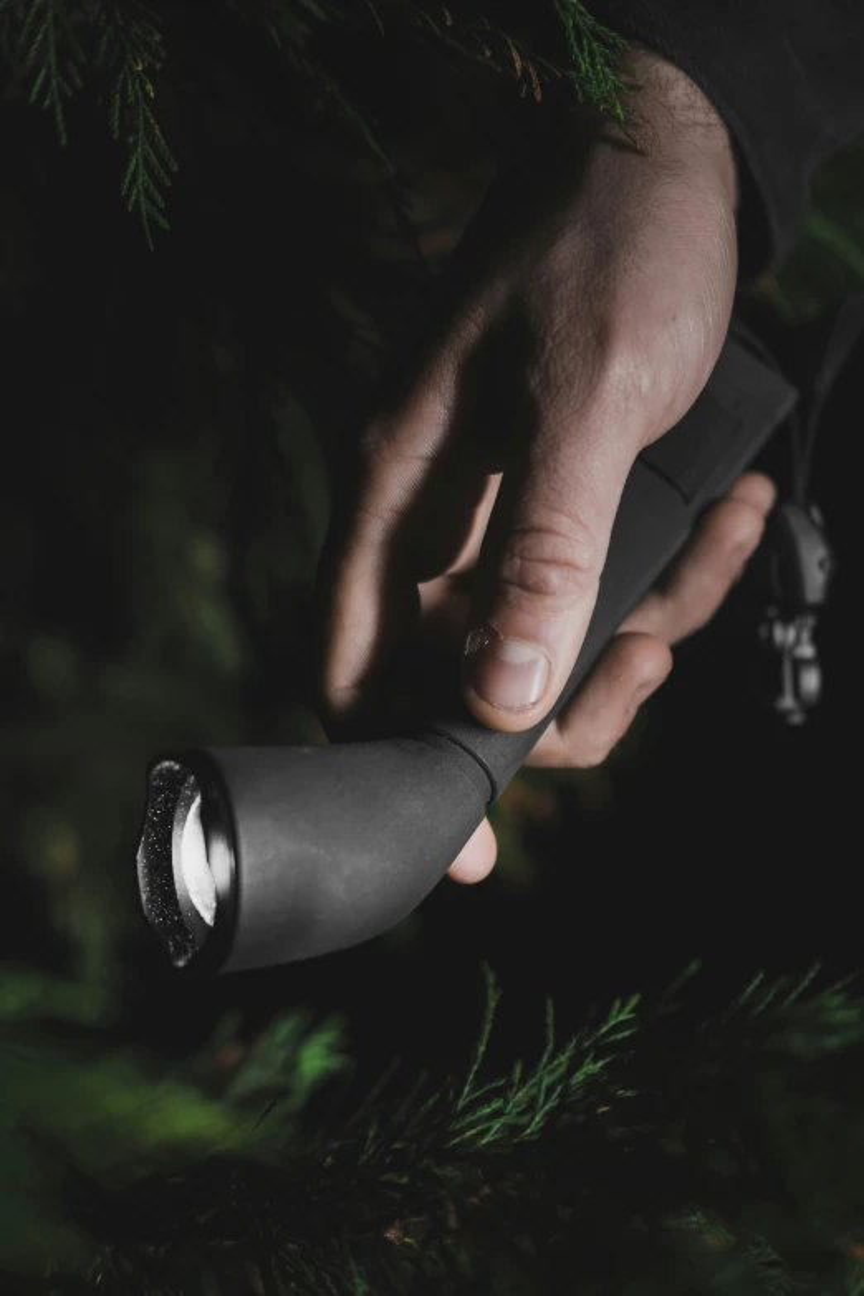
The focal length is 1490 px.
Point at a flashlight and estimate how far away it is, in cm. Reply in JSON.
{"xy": [421, 783], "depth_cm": 27.0}
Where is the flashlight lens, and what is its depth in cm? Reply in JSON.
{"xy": [184, 861], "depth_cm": 26.8}
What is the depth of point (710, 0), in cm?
30.7
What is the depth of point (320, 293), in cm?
36.3
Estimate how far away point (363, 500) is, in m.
0.327
